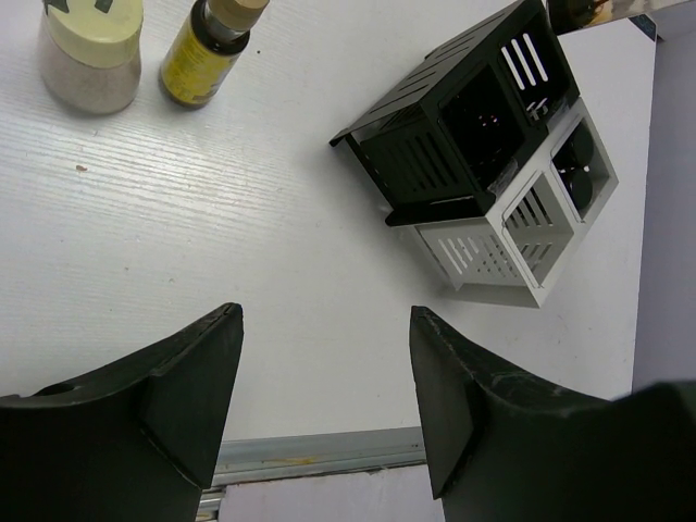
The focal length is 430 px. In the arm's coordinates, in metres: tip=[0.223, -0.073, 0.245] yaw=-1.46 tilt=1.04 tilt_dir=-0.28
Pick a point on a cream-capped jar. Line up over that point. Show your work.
Cream-capped jar: pixel (90, 37)
Spot straight below the gripper: (176, 293)
Error right in the picture ≈ -0.069 m
Error up in the picture ≈ 0.137 m
Picture right, in the arm's axes = (cos(yaw), sin(yaw)) = (cos(-1.46), sin(-1.46)) = (0.111, -0.994)
Picture up, in the arm's axes = (-sin(yaw), cos(yaw)) = (0.994, 0.111)
Move = error right × picture right + error up × picture up = -0.069 × (0.111, -0.994) + 0.137 × (0.994, 0.111) = (0.129, 0.084) m
Goal = tip + move = (0.223, -0.073) + (0.129, 0.084) = (0.352, 0.011) m
Distance to move = √(0.129² + 0.084²) = 0.154 m
Lined up already (within 0.02 m)? 0.154 ≥ 0.02, so no
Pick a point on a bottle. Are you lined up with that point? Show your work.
Bottle: pixel (211, 40)
Spot straight below the gripper: (176, 293)
Error right in the picture ≈ -0.007 m (as if seen from straight overhead; perspective puts the point's pixel right of the landing spot)
Error up in the picture ≈ 0.154 m
Picture right, in the arm's axes = (cos(yaw), sin(yaw)) = (cos(-1.46), sin(-1.46)) = (0.111, -0.994)
Picture up, in the arm's axes = (-sin(yaw), cos(yaw)) = (0.994, 0.111)
Move = error right × picture right + error up × picture up = -0.007 × (0.111, -0.994) + 0.154 × (0.994, 0.111) = (0.152, 0.024) m
Goal = tip + move = (0.223, -0.073) + (0.152, 0.024) = (0.375, -0.049) m
Distance to move = √(0.152² + 0.024²) = 0.154 m
Lined up (within 0.02 m)? 0.154 ≥ 0.02, so no
